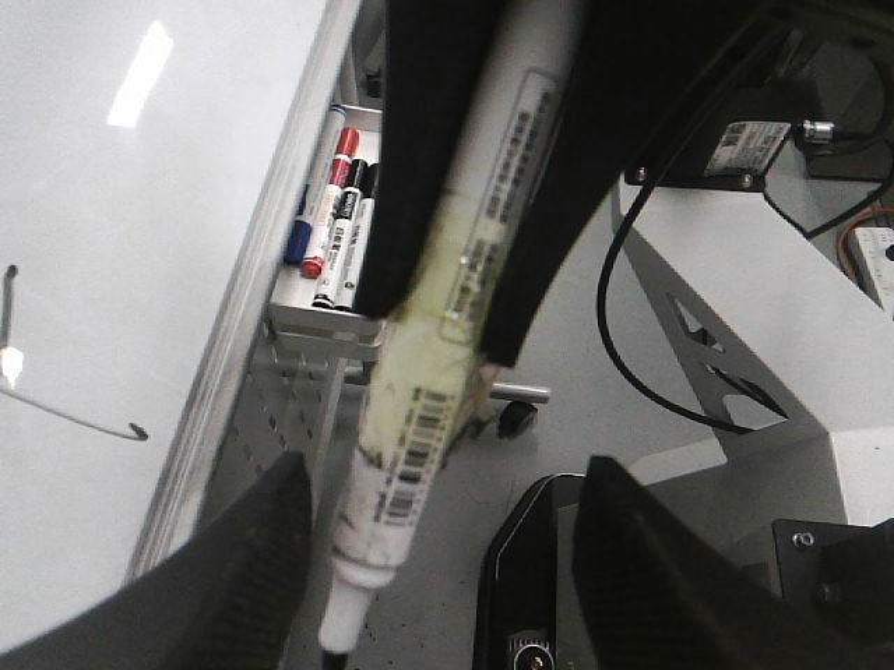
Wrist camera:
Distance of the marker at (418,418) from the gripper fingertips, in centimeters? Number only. 2.3
